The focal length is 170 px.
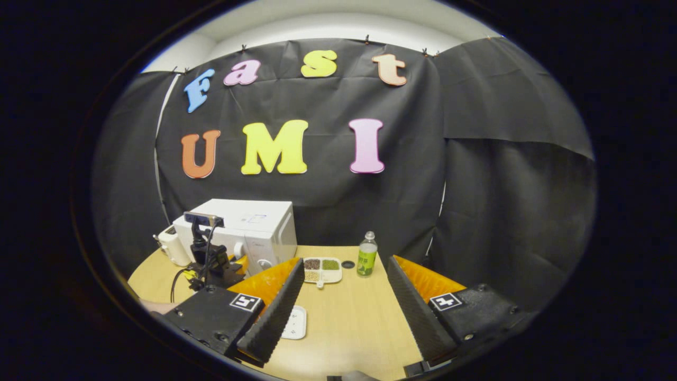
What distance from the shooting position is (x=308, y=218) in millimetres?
904

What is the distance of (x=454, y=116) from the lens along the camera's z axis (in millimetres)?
636

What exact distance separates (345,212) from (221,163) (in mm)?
747

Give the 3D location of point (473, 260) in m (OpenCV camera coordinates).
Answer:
(0.631, 0.352, 0.550)

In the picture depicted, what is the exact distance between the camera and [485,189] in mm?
524

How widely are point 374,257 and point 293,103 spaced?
36.08 inches

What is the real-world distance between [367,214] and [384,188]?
180 millimetres

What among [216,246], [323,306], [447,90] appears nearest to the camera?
[216,246]

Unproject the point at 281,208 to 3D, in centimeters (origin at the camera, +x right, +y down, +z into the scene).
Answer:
(-23.4, 6.3, 63.4)

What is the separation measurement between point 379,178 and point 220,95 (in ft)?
3.506

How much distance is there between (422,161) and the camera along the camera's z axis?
808 mm

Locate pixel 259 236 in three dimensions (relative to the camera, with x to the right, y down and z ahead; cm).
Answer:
(-22.8, 13.3, 42.3)

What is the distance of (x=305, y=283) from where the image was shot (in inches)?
21.03

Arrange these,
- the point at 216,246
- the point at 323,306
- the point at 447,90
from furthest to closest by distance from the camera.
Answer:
the point at 447,90, the point at 323,306, the point at 216,246

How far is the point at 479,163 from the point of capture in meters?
0.542

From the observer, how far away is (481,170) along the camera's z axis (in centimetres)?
54.2

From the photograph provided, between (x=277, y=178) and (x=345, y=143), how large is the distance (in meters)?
0.406

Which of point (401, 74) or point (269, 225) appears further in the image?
point (401, 74)

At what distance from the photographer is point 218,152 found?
695 millimetres

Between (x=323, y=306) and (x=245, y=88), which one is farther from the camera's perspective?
(x=245, y=88)

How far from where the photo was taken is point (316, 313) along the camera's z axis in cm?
39.0

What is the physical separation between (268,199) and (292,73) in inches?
33.71

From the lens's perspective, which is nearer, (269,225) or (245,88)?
(269,225)
